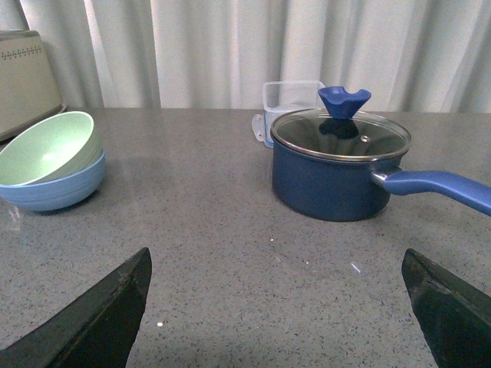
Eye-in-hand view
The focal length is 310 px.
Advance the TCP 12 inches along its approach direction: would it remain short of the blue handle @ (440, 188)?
no
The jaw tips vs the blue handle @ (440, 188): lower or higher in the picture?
lower
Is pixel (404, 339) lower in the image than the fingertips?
yes
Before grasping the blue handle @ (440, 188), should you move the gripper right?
yes
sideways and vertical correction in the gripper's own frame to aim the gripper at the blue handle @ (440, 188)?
right by 6.3 inches, then down by 2.4 inches
